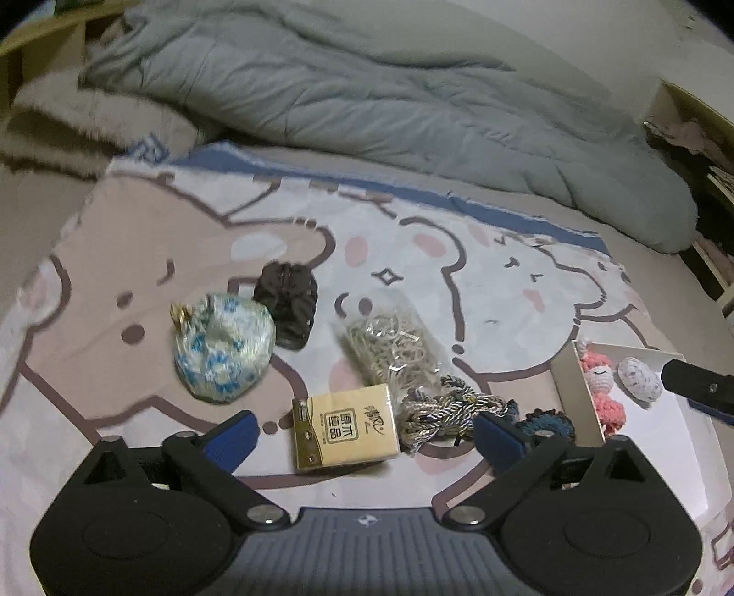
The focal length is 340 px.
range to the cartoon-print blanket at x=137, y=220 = 340 millimetres.
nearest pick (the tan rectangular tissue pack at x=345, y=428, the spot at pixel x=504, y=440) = The spot at pixel x=504, y=440.
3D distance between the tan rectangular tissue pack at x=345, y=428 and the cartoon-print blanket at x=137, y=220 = 356 millimetres.
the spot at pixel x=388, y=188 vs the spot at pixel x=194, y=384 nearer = The spot at pixel x=194, y=384.
